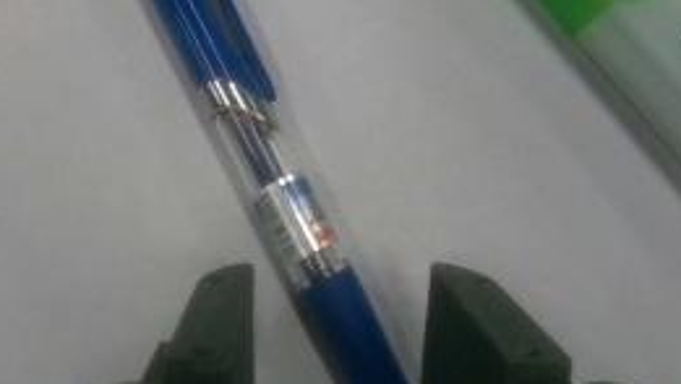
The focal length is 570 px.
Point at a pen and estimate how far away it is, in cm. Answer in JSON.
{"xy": [275, 205], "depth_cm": 11.4}
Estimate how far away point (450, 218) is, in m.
0.120
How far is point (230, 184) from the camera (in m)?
0.118
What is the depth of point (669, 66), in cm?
10.9
